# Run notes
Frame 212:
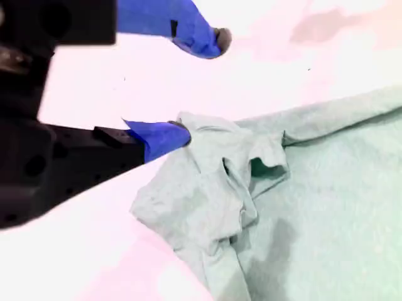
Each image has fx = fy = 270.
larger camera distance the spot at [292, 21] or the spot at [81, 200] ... The spot at [81, 200].
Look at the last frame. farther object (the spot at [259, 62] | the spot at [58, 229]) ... The spot at [58, 229].
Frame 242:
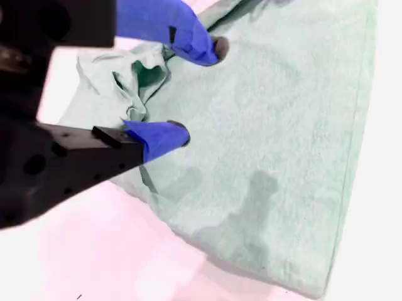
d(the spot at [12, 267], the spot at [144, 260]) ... 7.4 in.
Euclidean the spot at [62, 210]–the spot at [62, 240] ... 1.4 in.
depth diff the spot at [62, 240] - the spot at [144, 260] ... 2.4 in.
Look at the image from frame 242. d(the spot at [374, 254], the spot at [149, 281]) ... 5.5 in.
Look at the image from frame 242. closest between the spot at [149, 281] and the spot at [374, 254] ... The spot at [374, 254].
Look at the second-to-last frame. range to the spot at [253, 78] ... 9.2 in.
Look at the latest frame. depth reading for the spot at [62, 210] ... 10.9 in.
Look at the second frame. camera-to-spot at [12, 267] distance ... 11.3 in.
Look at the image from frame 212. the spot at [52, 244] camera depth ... 14.8 in.
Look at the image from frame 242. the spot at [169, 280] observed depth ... 7.0 in.
